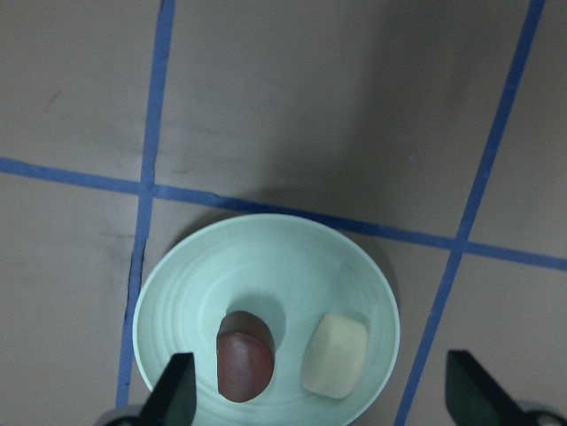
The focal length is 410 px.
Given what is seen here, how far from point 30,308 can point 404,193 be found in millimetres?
304

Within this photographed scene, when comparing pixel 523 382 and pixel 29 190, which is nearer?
pixel 29 190

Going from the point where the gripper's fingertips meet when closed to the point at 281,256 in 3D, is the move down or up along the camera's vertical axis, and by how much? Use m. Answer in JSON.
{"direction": "up", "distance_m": 0.025}

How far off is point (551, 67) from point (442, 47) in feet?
0.262

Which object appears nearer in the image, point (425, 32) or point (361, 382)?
point (425, 32)

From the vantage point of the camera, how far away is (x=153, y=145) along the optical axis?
290mm

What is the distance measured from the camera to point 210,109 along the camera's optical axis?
285 millimetres

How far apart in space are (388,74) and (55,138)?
0.776 feet

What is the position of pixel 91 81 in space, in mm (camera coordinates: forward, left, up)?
(278, 133, 89)

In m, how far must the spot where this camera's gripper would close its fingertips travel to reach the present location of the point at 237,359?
0.149

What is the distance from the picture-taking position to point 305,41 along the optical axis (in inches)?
10.83

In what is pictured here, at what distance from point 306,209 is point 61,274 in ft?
0.639

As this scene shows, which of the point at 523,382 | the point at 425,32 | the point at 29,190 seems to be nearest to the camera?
the point at 425,32

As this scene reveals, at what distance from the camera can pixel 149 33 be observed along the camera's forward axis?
0.271 meters

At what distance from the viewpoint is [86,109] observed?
28.3cm

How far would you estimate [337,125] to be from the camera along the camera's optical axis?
29.0 centimetres

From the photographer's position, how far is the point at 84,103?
0.281 metres

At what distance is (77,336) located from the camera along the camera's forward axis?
0.330 m

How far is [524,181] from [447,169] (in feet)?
0.198

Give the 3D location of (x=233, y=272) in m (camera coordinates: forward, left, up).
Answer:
(0.316, 0.042, -0.046)

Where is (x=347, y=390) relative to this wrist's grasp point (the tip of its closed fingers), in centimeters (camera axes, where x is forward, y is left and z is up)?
(14.2, -3.3, -7.3)

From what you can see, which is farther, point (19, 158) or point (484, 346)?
point (484, 346)

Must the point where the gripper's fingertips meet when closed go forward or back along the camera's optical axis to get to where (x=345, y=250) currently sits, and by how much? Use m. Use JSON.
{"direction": "forward", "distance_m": 0.138}

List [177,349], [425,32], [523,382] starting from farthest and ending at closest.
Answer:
[523,382], [177,349], [425,32]

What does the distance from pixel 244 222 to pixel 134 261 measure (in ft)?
0.319

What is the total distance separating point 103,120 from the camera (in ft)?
0.934

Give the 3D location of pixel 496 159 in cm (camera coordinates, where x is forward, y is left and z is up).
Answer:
(30.1, -15.4, 3.9)
